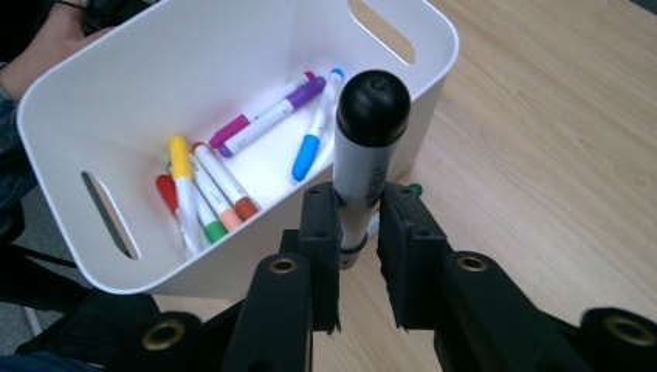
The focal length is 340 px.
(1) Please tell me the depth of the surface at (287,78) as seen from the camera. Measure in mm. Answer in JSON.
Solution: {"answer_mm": 368}
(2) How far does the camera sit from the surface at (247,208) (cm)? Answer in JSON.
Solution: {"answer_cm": 30.7}
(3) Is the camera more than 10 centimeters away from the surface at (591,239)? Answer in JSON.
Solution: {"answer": true}
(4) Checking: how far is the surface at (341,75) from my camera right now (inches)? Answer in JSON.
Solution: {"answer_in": 14.2}
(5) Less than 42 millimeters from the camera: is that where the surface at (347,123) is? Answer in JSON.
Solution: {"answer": false}
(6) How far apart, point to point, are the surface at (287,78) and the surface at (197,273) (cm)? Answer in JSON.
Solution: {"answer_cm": 24.9}
